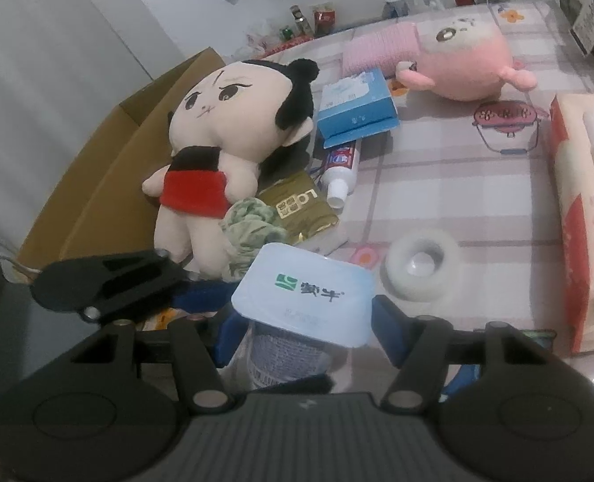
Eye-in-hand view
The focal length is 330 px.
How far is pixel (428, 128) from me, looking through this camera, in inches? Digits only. 11.0
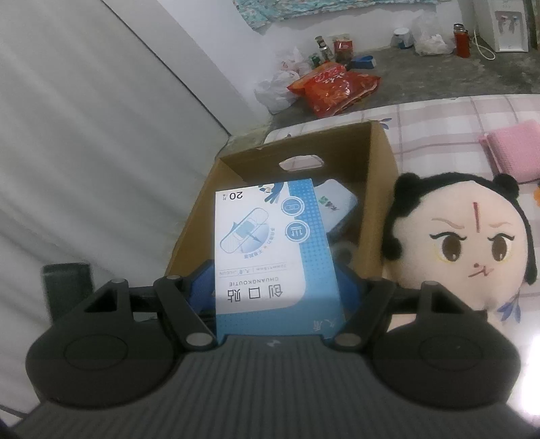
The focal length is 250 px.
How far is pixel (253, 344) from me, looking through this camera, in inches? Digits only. 2.3
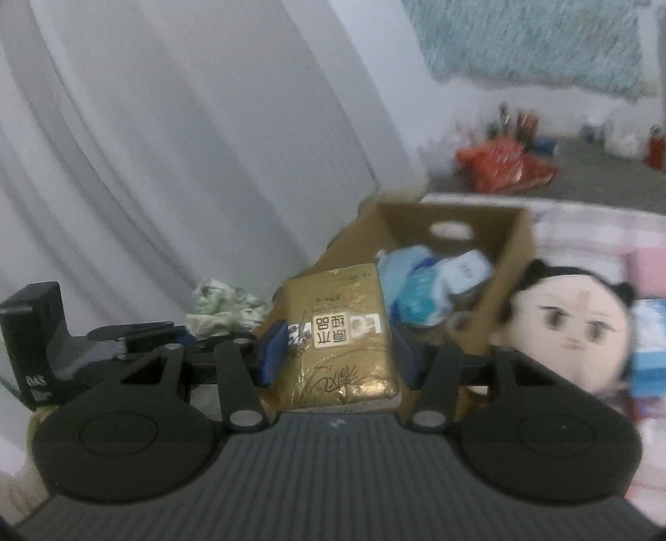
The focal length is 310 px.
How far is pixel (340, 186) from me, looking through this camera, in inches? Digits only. 60.4
